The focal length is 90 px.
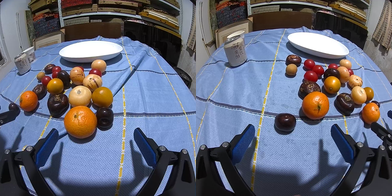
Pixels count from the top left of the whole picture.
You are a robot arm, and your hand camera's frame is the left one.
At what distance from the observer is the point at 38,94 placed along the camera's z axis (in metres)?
0.19

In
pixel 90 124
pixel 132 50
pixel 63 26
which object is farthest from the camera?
pixel 63 26

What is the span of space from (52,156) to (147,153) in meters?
0.13

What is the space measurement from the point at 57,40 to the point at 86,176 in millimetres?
1591

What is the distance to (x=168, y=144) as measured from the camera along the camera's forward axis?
111mm

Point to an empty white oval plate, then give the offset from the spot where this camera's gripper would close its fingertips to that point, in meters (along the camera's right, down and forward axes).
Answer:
[91, 51], offset (-0.027, -0.252, 0.251)

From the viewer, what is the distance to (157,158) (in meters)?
0.05

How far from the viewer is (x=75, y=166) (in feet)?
0.33

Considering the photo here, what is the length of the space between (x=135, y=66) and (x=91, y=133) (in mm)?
236

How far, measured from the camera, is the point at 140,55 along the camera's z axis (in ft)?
1.00

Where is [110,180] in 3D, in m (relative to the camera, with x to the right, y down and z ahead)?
(0.017, 0.109, 0.086)

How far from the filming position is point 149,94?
19.4 centimetres

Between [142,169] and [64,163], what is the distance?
113 mm

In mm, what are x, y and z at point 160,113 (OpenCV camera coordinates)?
(128, 30, 157)

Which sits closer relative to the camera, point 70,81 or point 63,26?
point 70,81

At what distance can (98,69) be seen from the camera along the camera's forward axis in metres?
0.23

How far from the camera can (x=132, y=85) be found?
0.22 meters

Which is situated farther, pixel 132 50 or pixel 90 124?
pixel 132 50
